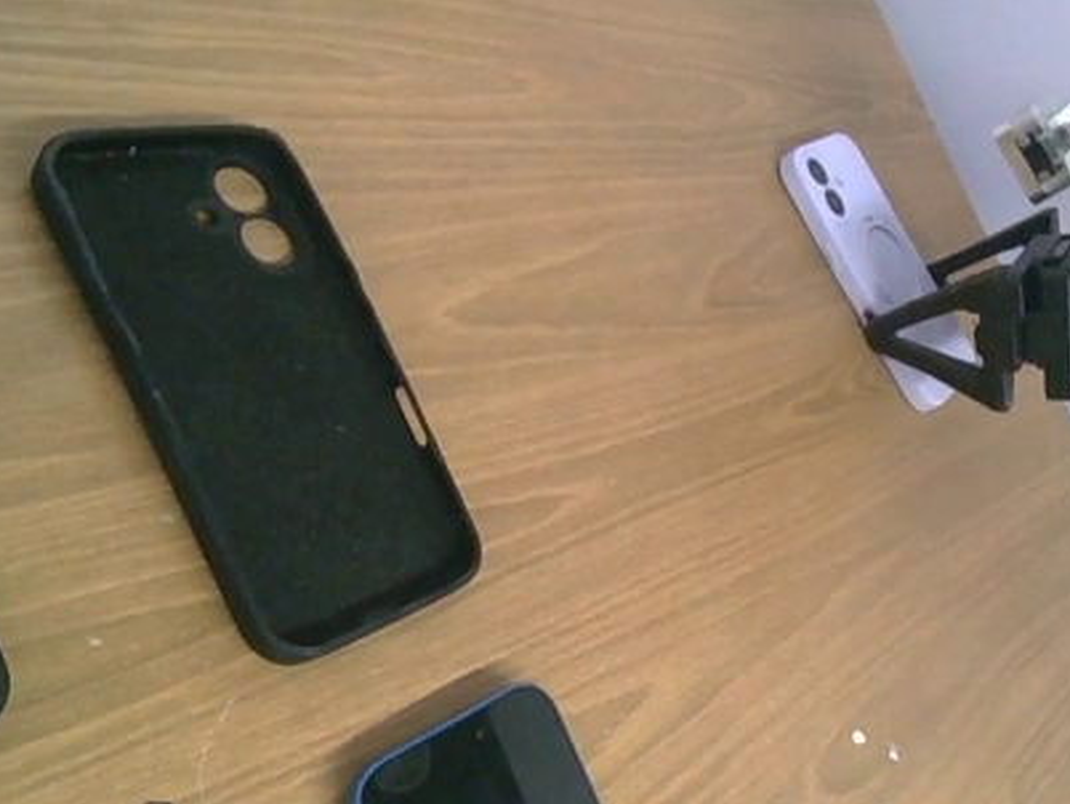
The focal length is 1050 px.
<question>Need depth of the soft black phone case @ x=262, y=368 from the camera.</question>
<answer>about 29.1 centimeters</answer>
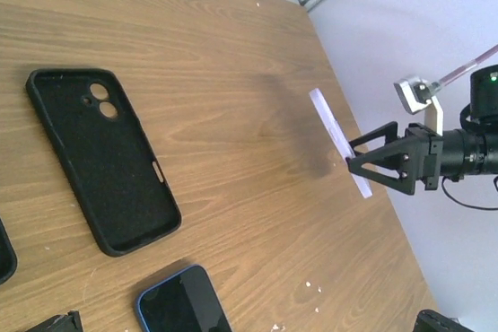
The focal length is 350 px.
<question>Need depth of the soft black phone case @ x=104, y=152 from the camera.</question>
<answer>about 28.0 centimeters</answer>
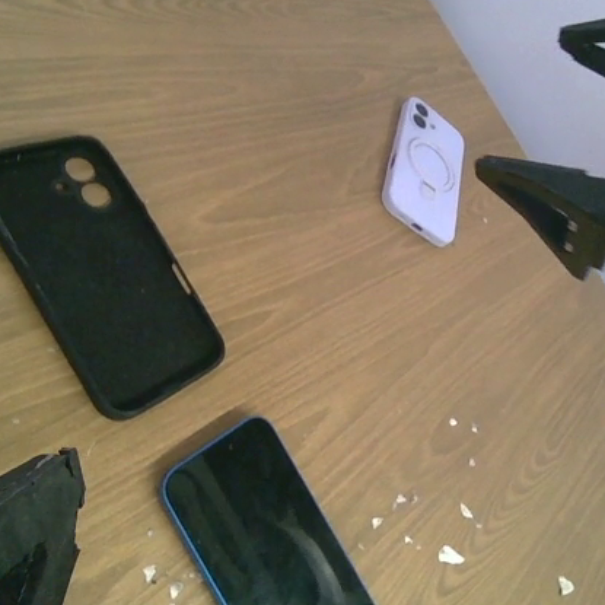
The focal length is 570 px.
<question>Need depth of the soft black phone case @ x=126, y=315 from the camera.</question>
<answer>about 29.8 centimeters</answer>
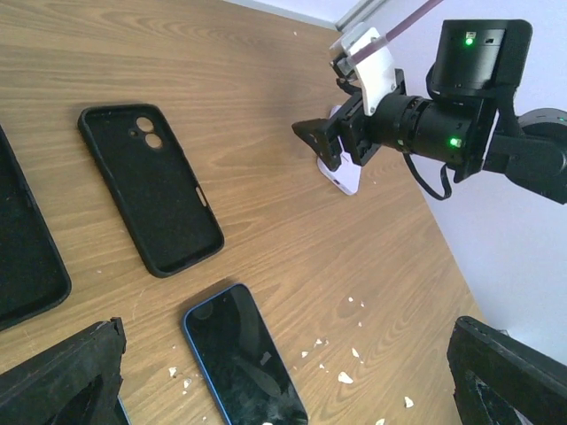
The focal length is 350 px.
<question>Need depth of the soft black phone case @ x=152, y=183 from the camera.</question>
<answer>about 29.8 centimeters</answer>
